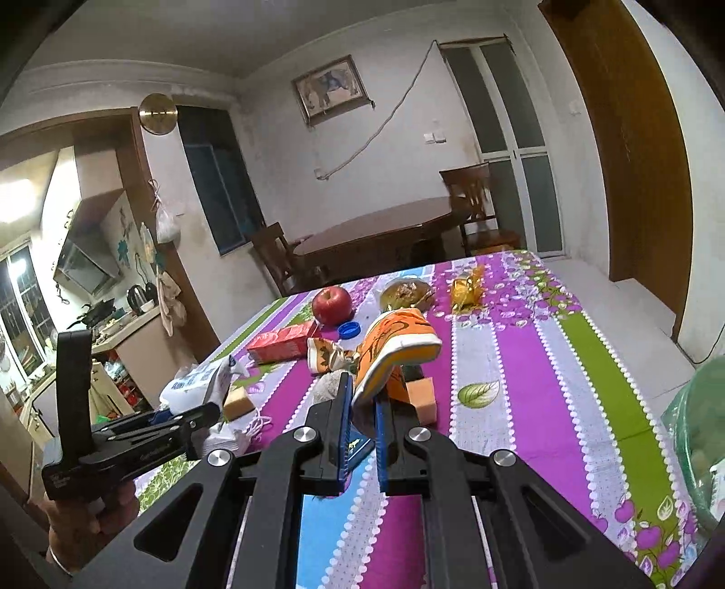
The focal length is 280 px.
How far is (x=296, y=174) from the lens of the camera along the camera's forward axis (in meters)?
2.339

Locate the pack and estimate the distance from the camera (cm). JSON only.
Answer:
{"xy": [200, 385], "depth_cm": 22.0}

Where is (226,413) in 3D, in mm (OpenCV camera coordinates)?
(-196, 148, 347)

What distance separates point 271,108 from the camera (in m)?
2.043

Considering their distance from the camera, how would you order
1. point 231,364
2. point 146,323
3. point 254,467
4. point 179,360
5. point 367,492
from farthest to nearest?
point 179,360 → point 146,323 → point 231,364 → point 367,492 → point 254,467

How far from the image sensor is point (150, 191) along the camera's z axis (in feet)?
3.880

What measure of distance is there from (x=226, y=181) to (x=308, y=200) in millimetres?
794

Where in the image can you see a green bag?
[698, 435]

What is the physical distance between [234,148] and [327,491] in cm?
285.8

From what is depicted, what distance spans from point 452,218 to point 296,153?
5.685ft

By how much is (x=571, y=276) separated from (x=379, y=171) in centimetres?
183.4

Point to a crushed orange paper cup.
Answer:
(394, 345)

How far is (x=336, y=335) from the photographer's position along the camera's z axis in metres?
0.503

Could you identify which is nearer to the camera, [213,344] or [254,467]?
[254,467]

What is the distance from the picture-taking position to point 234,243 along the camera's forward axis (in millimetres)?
2013

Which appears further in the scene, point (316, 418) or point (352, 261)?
point (352, 261)

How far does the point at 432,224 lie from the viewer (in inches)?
47.63

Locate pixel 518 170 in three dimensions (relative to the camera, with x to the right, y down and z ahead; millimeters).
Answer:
(1346, -1207, 1916)

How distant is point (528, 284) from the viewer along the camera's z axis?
0.440 meters

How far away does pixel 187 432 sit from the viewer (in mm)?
163
